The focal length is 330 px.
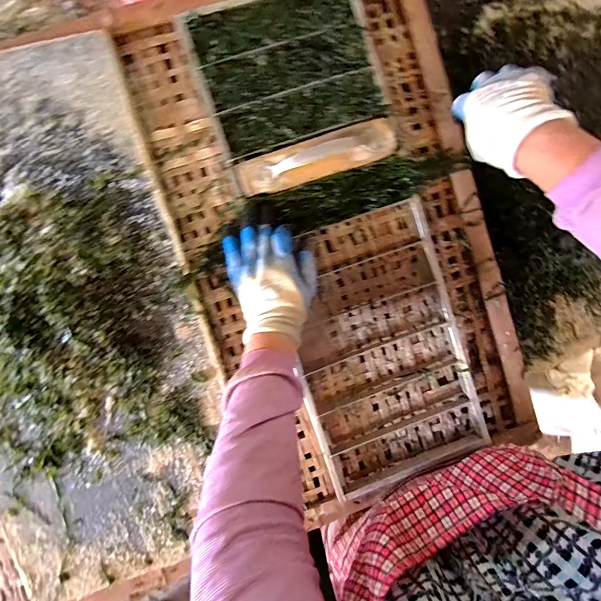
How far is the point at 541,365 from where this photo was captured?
0.588m

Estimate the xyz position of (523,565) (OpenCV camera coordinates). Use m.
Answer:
(0.162, 0.191, 0.245)

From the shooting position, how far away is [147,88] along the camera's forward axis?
0.461 m

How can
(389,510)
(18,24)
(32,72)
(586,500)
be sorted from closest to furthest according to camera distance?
(586,500) < (389,510) < (32,72) < (18,24)

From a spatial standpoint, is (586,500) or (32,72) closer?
(586,500)

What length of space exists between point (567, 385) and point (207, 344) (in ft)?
3.144

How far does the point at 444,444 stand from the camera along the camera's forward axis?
0.534 meters

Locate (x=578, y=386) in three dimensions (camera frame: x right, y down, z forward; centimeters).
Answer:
(74.2, 22.6, 87.9)

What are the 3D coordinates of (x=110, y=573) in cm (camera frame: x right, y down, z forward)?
(-26.9, 38.5, 49.5)

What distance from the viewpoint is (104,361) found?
1.483 ft

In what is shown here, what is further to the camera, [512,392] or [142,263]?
[512,392]

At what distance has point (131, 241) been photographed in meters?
0.455

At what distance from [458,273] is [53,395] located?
2.001 feet

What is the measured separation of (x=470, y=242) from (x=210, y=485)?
1.545 ft

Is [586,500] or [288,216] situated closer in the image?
[586,500]

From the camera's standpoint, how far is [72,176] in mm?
445

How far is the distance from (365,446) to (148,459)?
318mm

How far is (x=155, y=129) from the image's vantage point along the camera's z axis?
463 mm

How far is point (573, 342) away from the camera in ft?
1.911

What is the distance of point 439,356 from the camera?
1.721ft

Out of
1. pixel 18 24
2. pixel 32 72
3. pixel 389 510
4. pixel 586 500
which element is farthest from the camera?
pixel 18 24

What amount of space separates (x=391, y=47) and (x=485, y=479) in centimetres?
57.0

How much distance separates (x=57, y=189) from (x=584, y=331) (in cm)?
86.1
